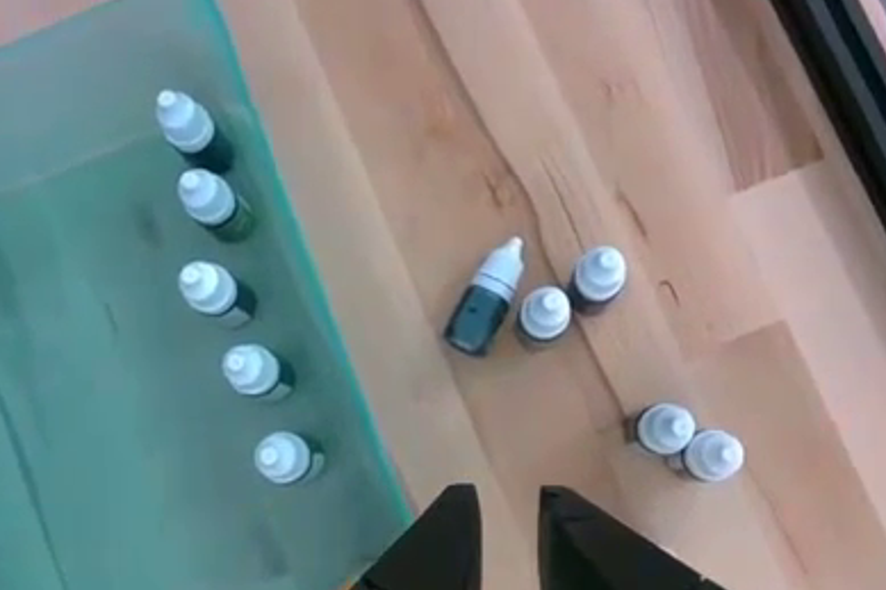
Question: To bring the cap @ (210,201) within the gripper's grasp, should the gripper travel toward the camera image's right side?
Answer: no

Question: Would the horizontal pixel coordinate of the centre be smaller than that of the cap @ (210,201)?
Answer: no

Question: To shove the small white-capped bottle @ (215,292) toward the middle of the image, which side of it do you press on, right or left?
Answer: left

